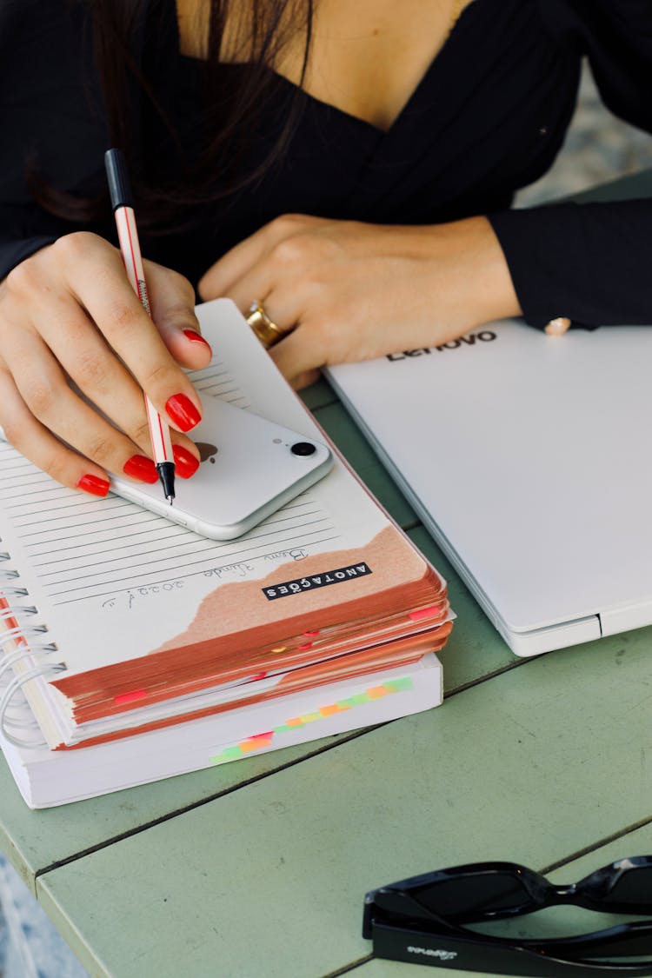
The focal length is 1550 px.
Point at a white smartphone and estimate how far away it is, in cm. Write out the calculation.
Position in the image: (235, 474)
Edges: (131, 501), (322, 444)
Size in pixels = sqrt((322 - 131)^2 + (501 - 444)^2) = 199 px
Actual size: about 9.1 cm
Depth = focal length * actual size / size in pixels = 1550 * 9.1 / 199 = 70.9 cm
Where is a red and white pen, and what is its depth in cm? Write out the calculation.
Position in the image: (140, 288)
Edges: (113, 149), (169, 502)
Size in pixels = sqrt((169 - 113)^2 + (502 - 149)^2) = 357 px
Actual size: about 16.6 cm
Depth = focal length * actual size / size in pixels = 1550 * 16.6 / 357 = 72.1 cm
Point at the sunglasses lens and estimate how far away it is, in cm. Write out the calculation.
Position in the image: (475, 894)
Edges: (418, 899), (527, 891)
Size in pixels = sqrt((527 - 418)^2 + (899 - 891)^2) = 109 px
Actual size: about 4.1 cm
Depth = focal length * actual size / size in pixels = 1550 * 4.1 / 109 = 58.3 cm
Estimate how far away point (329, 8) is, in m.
0.967
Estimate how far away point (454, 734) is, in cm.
66.7
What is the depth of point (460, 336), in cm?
86.6
